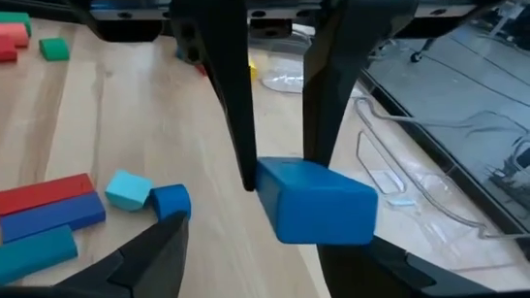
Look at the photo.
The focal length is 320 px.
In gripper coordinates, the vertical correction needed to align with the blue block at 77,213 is 7 cm down.
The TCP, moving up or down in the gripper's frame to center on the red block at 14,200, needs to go 6 cm down.
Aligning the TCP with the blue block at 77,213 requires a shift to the left.
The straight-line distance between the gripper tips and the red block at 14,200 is 23 cm.
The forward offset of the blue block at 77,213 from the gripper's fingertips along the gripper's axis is 14 cm.
